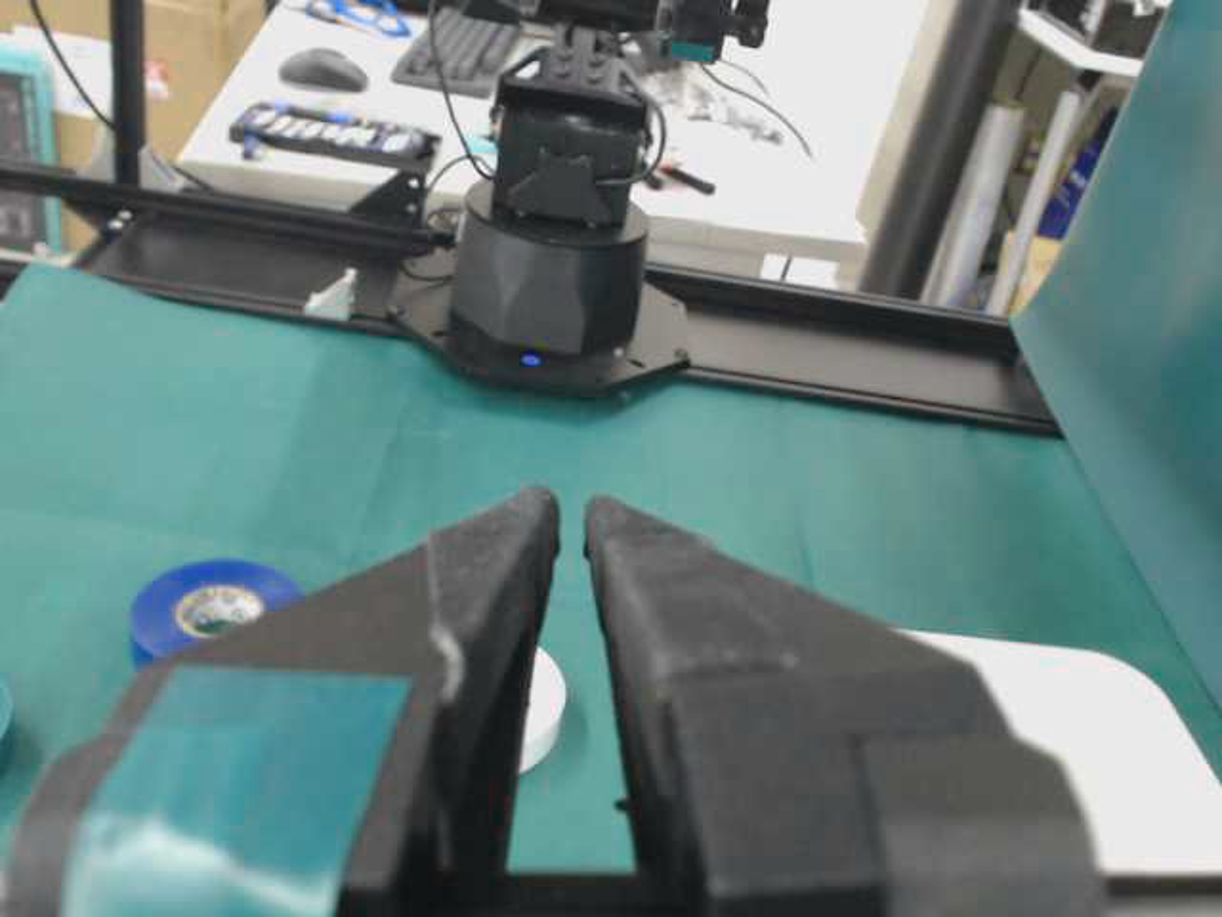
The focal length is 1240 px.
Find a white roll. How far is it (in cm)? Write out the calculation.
Position in the image: (547, 700)
Endpoints: (537, 765), (553, 661)
Span in pixels = √((553 − 537)² + (765 − 661)²) = 105 px
Actual span ≈ 4.7 cm
Distance = focal length × actual span ÷ span in pixels = 1240 × 4.7 ÷ 105 = 55.5 cm
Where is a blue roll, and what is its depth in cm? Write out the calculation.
Position in the image: (168, 598)
Endpoints: (130, 629), (274, 568)
Span in pixels = √((274 − 130)² + (629 − 568)²) = 156 px
Actual span ≈ 7.0 cm
Distance = focal length × actual span ÷ span in pixels = 1240 × 7.0 ÷ 156 = 55.6 cm
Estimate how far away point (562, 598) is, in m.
0.614
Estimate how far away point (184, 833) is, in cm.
7.7
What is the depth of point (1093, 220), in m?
0.890
